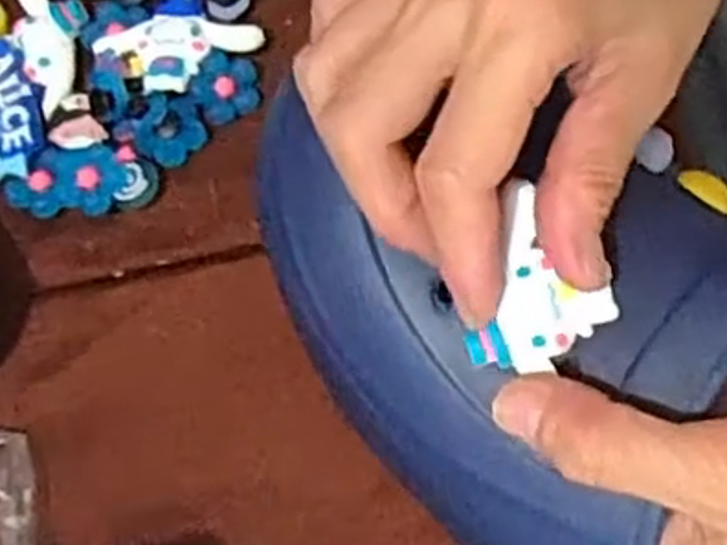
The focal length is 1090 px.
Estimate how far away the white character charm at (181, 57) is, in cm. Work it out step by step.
Edge pixels: (89, 44), (260, 50)
Real size ≈ 6.2 cm
Size in the image = √((260 − 89)² + (50 − 44)²) = 171 px
Distance = focal length × real size / size in the image = 1090 × 6.2 / 171 = 39.5 cm
